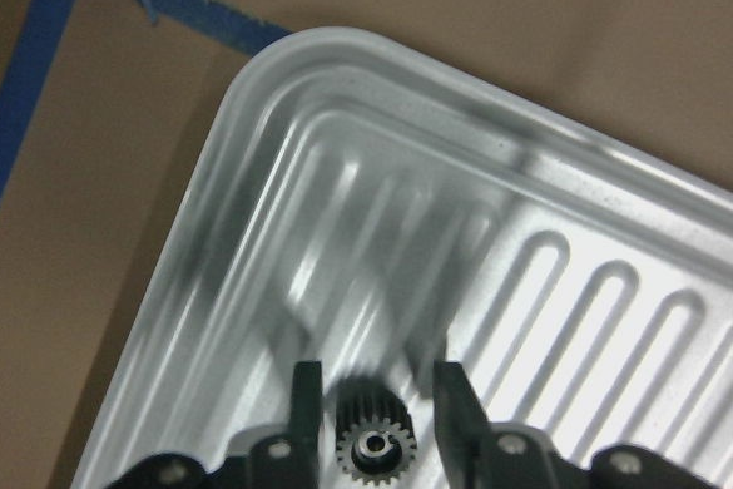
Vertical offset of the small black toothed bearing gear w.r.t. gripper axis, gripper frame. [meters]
down by 0.008
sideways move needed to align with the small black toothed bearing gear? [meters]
left by 0.001
